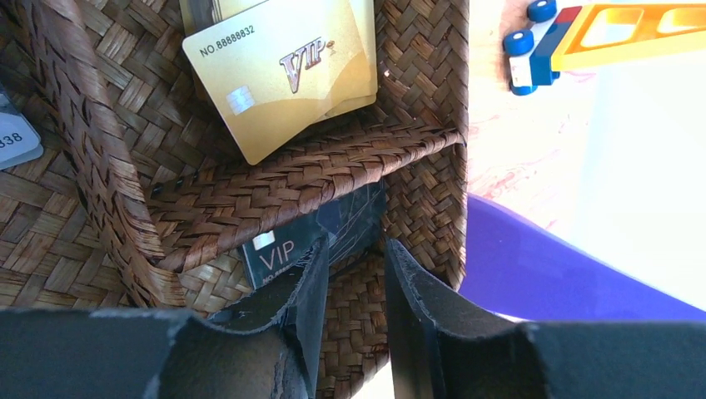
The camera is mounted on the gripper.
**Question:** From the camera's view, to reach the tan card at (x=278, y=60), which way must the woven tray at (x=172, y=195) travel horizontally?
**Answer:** right

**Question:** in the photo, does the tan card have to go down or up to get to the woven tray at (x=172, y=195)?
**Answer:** down

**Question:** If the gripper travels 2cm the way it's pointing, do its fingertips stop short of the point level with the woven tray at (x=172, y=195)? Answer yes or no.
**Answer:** no

